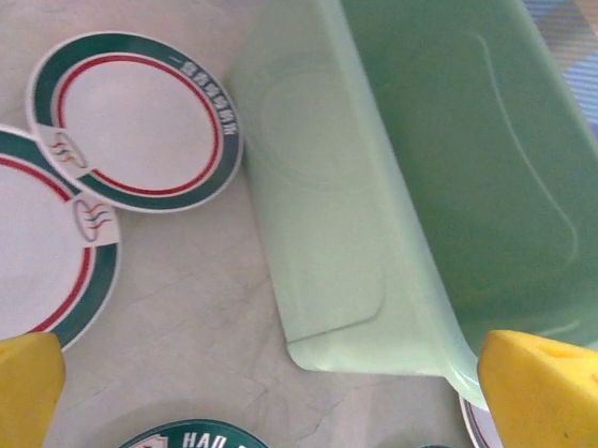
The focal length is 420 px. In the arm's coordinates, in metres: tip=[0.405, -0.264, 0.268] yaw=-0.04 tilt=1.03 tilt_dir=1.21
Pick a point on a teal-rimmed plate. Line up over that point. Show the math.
Teal-rimmed plate: at (193, 434)
Spot straight below the gripper: (102, 402)
Error right in the image ≈ 0.061 m
Error up in the image ≈ -0.021 m
Image right, in the arm's axes = (cos(yaw), sin(yaw)) = (cos(-0.04), sin(-0.04)) = (0.999, -0.040)
Image up, in the arm's axes = (-sin(yaw), cos(yaw)) = (0.040, 0.999)
Move = error right · image right + error up · image up = 0.061 · (0.999, -0.040) + (-0.021) · (0.040, 0.999) = (0.060, -0.023) m
Target = tip + move = (0.405, -0.264) + (0.060, -0.023) = (0.465, -0.287) m
Distance to move = √(0.060² + (-0.023)²) = 0.064 m
Lined up already (within 0.02 m)? 0.064 ≥ 0.02, so no
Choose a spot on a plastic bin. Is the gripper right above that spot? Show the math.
Plastic bin: at (440, 232)
Spot straight below the gripper: (102, 402)
Error right in the image ≈ 0.322 m
Error up in the image ≈ 0.172 m
Image right, in the arm's axes = (cos(yaw), sin(yaw)) = (cos(-0.04), sin(-0.04)) = (0.999, -0.040)
Image up, in the arm's axes = (-sin(yaw), cos(yaw)) = (0.040, 0.999)
Move = error right · image right + error up · image up = 0.322 · (0.999, -0.040) + 0.172 · (0.040, 0.999) = (0.329, 0.159) m
Target = tip + move = (0.405, -0.264) + (0.329, 0.159) = (0.734, -0.105) m
Distance to move = √(0.329² + 0.159²) = 0.365 m
Lined up (within 0.02 m)? 0.365 ≥ 0.02, so no
